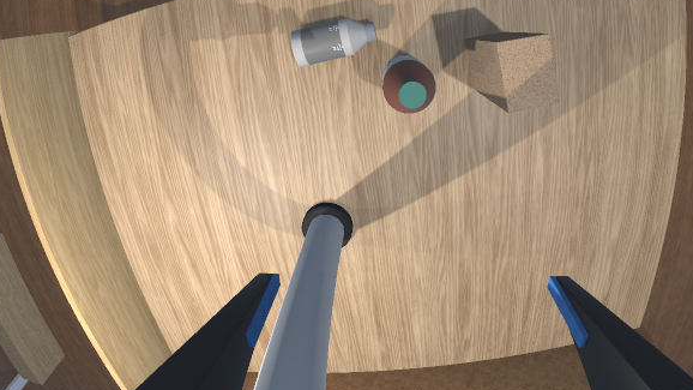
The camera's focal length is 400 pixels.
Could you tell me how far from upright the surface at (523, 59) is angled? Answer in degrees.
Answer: 90 degrees
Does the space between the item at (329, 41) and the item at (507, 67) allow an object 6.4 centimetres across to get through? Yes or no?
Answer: yes
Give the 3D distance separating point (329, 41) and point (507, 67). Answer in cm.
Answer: 25.7 centimetres
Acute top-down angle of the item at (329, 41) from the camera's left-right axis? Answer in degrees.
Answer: 13 degrees
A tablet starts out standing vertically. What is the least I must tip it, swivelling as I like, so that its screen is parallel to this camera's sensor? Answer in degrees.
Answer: 66 degrees
